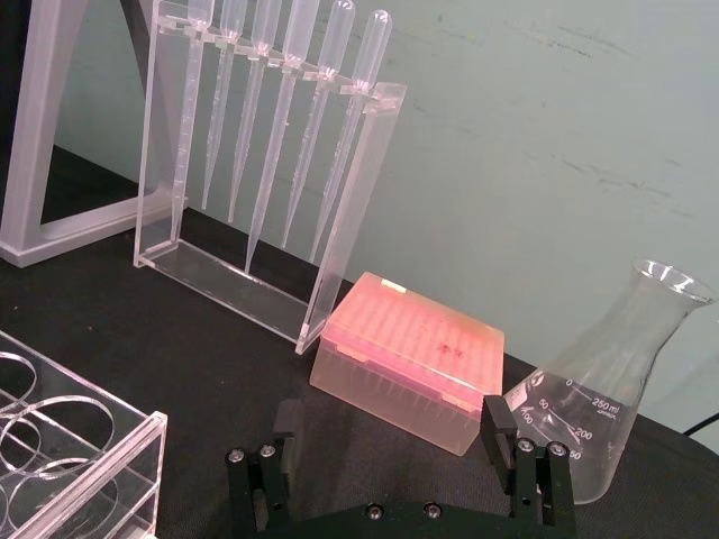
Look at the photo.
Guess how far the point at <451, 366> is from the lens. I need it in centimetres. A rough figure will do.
28 cm
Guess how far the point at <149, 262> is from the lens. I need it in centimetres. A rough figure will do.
36 cm
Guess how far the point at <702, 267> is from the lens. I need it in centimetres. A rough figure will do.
61 cm
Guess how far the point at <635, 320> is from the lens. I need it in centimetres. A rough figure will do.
25 cm
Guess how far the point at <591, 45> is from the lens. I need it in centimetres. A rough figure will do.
53 cm
